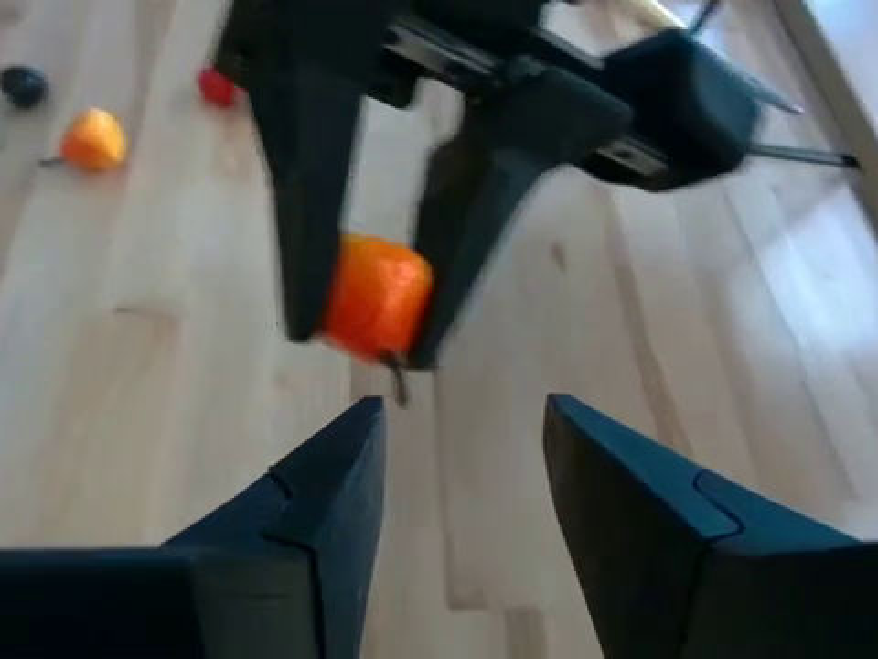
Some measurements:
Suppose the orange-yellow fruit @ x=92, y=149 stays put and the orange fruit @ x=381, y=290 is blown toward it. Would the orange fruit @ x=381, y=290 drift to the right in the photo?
no
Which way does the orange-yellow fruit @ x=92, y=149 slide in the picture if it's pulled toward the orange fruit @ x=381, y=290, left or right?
right
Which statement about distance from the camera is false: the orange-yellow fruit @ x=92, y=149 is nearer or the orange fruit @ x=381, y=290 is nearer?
the orange-yellow fruit is nearer
